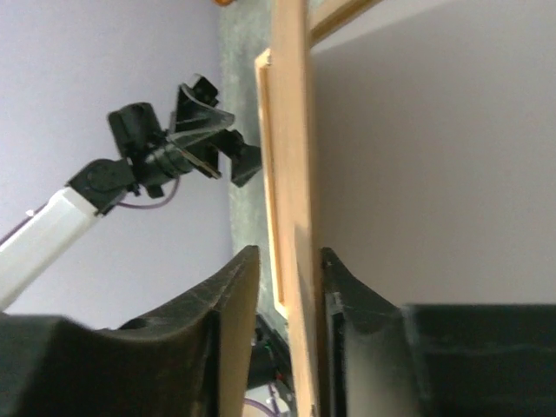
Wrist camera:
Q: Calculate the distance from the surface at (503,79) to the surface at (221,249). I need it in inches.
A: 28.1
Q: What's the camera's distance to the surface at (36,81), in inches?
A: 26.0
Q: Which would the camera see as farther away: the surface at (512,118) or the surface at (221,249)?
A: surface at (221,249)
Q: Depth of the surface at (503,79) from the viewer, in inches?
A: 7.4
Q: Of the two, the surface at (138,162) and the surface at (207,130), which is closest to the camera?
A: surface at (207,130)
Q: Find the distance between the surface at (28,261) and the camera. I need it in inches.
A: 19.5
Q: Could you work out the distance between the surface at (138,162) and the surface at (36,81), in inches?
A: 11.2
